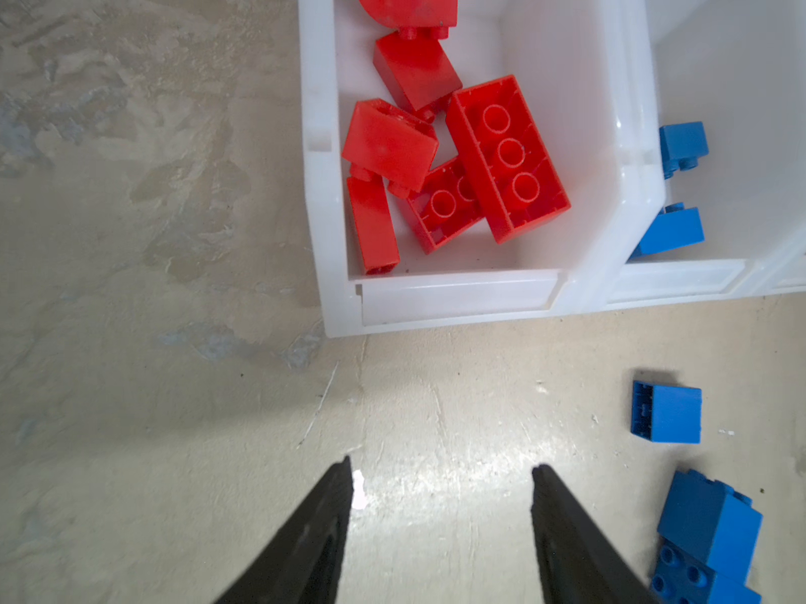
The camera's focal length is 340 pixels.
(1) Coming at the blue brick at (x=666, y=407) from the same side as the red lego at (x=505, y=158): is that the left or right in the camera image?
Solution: Left
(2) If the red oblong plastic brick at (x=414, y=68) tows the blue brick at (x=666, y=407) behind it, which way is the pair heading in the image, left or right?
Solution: Left
